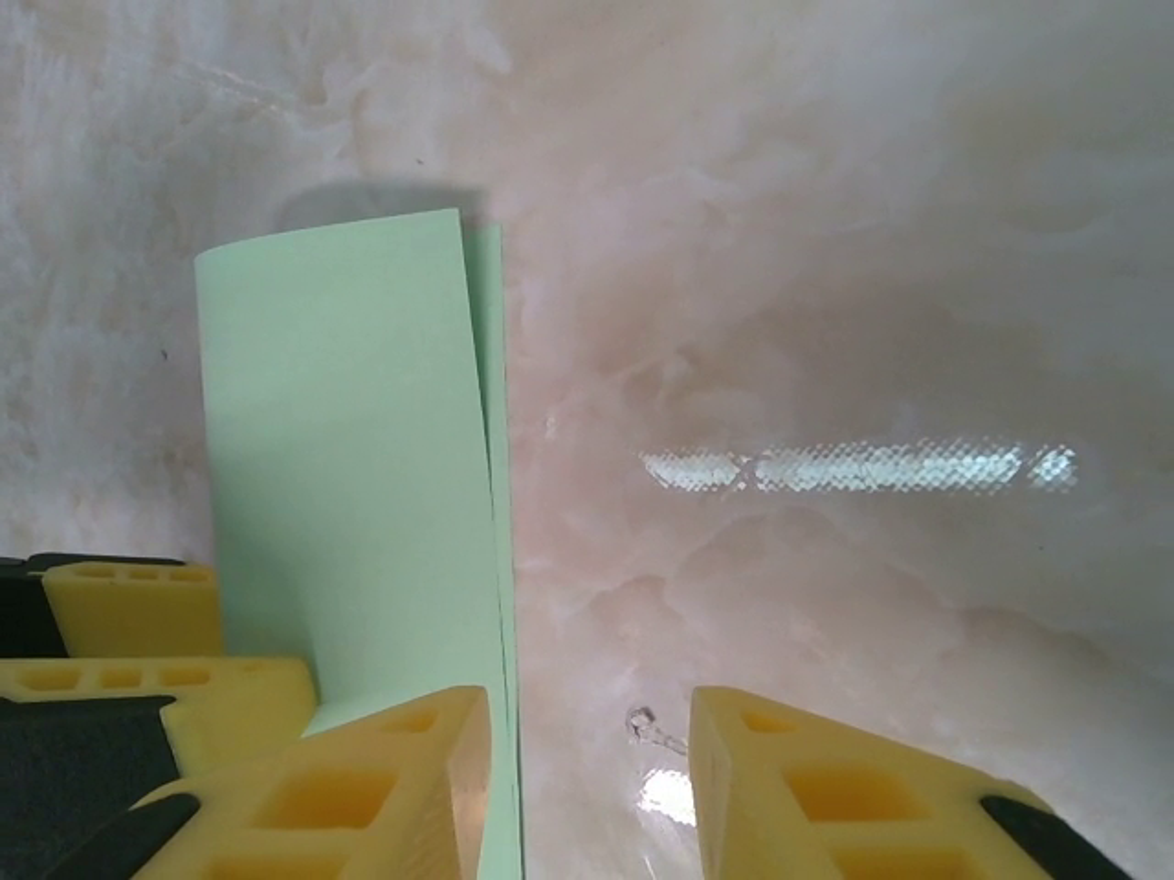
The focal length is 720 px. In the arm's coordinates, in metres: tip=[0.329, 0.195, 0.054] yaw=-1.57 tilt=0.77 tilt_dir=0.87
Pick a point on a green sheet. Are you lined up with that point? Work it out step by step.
Green sheet: at (356, 398)
Where the gripper would land if lowered straight down: (739, 646)
Error right in the picture ≈ -0.094 m
Error up in the picture ≈ 0.049 m
Picture right, in the arm's axes = (cos(yaw), sin(yaw)) = (cos(-1.57), sin(-1.57)) = (0.001, -1.000)
Picture up, in the arm's axes = (-sin(yaw), cos(yaw)) = (1.000, 0.001)
Move = error right × picture right + error up × picture up = -0.094 × (0.001, -1.000) + 0.049 × (1.000, 0.001) = (0.049, 0.094) m
New position = tip + move = (0.329, 0.195) + (0.049, 0.094) = (0.378, 0.289) m
Length of the move = √(0.049² + 0.094²) = 0.106 m
Lined up (within 0.02 m)? 0.106 ≥ 0.02, so no
